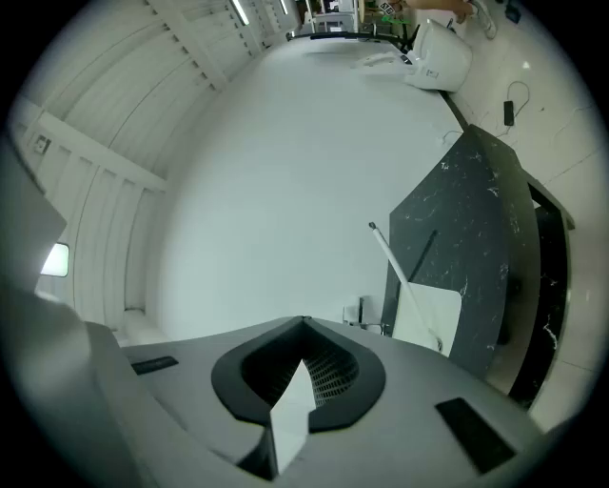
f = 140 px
The surface at x=239, y=127 or the surface at x=279, y=258, farther from camera?

the surface at x=239, y=127

Guess how far the surface at x=213, y=254 is from the lens.

approx. 78.8 cm

Identify whichever of the surface at x=181, y=245 and the surface at x=342, y=156 lies farther from the camera.

the surface at x=181, y=245

